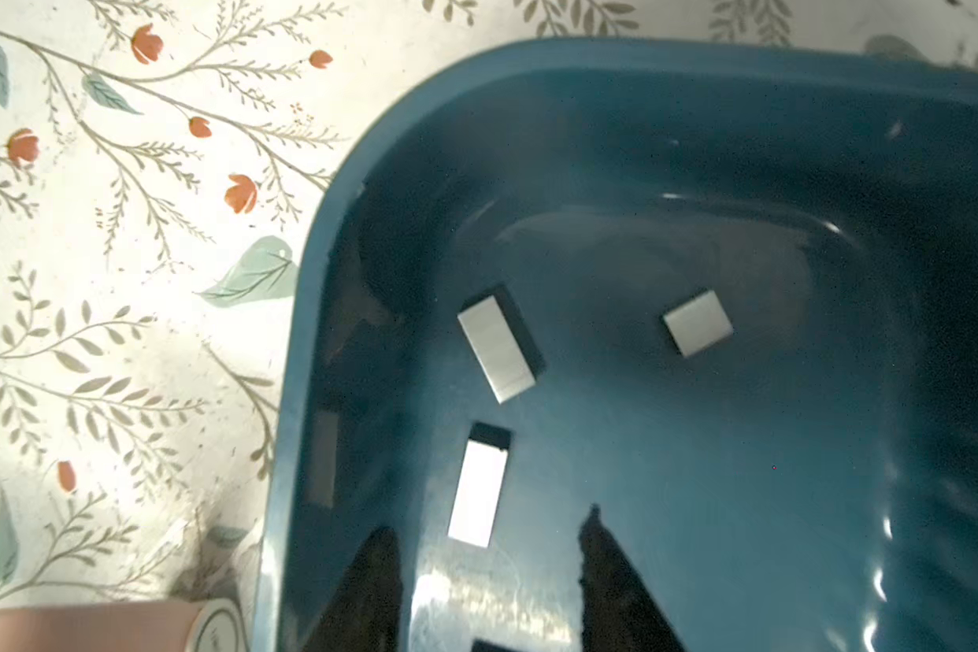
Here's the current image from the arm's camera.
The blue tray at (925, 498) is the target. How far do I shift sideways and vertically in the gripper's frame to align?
Move the gripper 11.7 centimetres to the right and 3.0 centimetres down.
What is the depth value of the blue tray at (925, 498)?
I'd estimate 14.1 centimetres.
